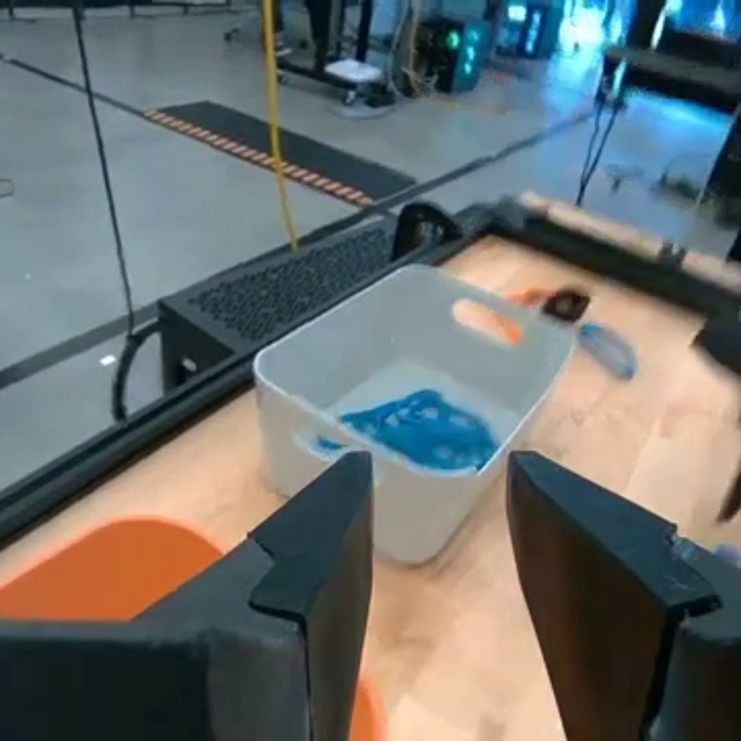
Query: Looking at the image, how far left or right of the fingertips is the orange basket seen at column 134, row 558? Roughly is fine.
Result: 4in left.
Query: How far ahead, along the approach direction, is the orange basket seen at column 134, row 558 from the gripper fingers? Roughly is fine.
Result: Roughly 5in.
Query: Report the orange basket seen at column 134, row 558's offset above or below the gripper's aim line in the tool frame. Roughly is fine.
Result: 4in down.
